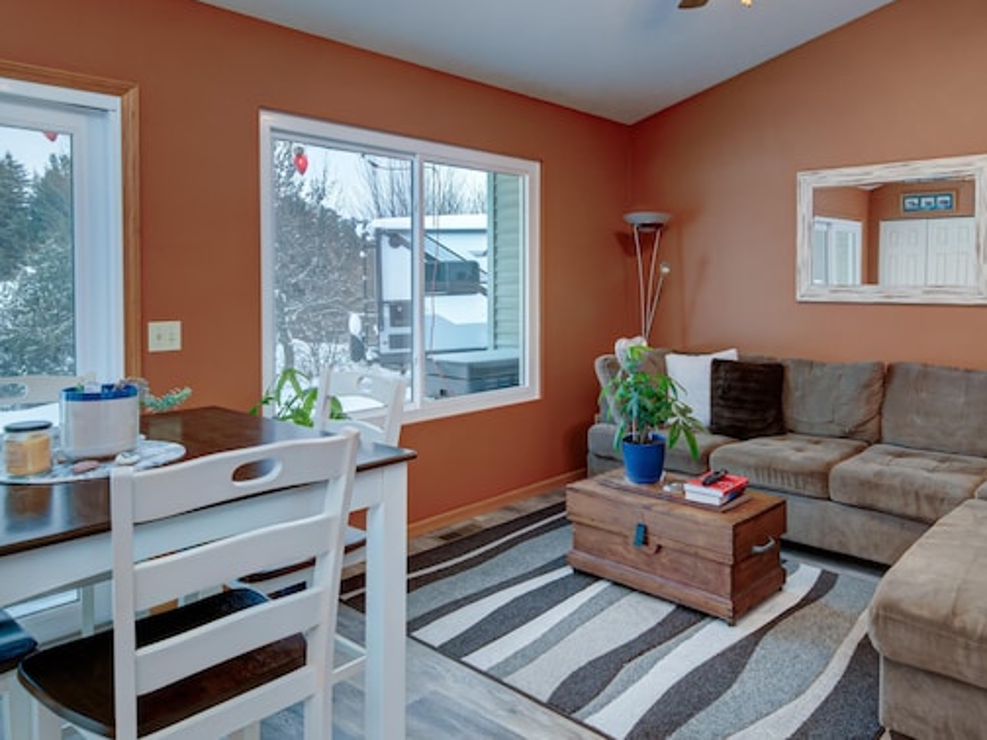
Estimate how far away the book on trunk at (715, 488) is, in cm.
292.6
